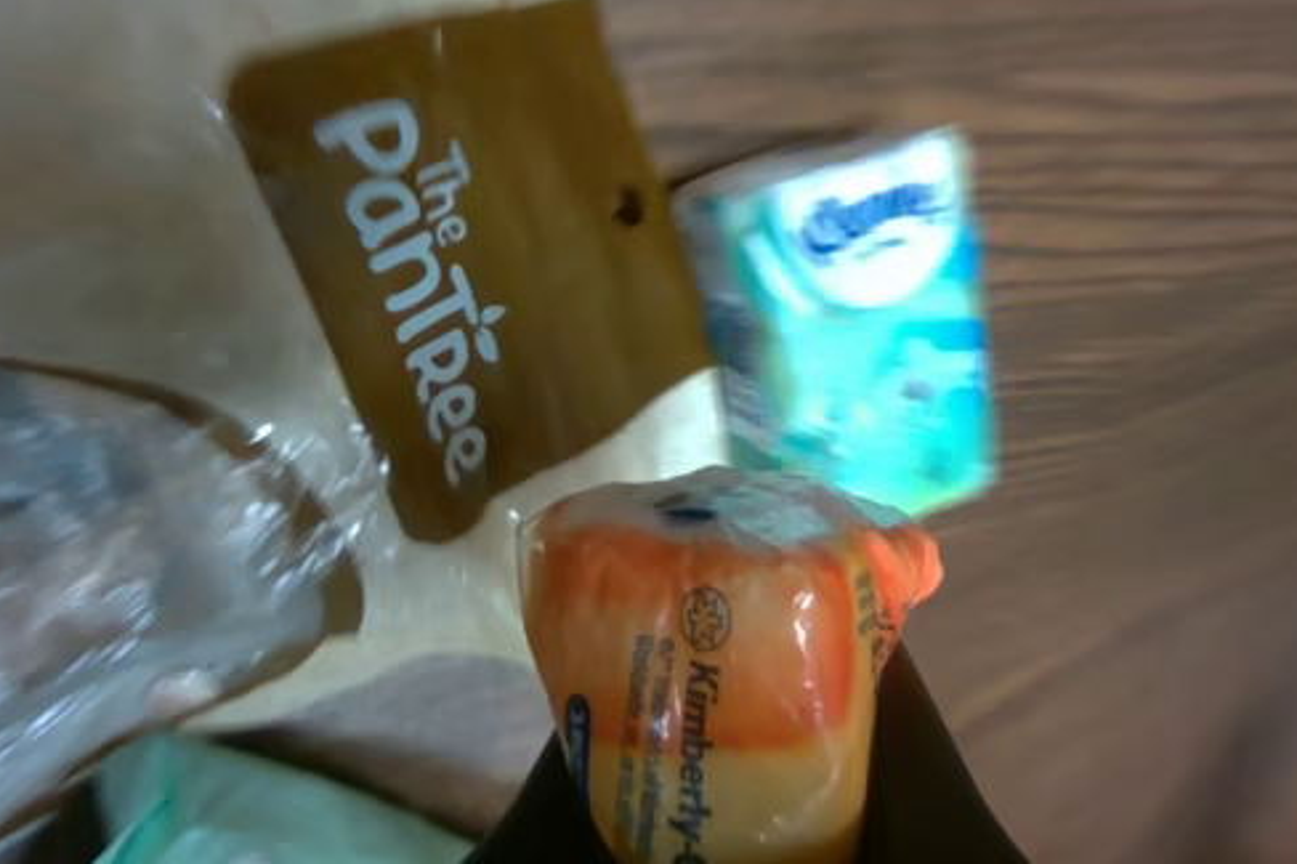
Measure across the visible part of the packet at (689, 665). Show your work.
Physical span ≈ 2.8 cm
Endpoints: (538, 665), (881, 665)
Span in pixels = 881 - 538 = 343 px
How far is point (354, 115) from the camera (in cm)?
10.5
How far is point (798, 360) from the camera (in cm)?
14.4
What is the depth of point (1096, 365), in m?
0.227
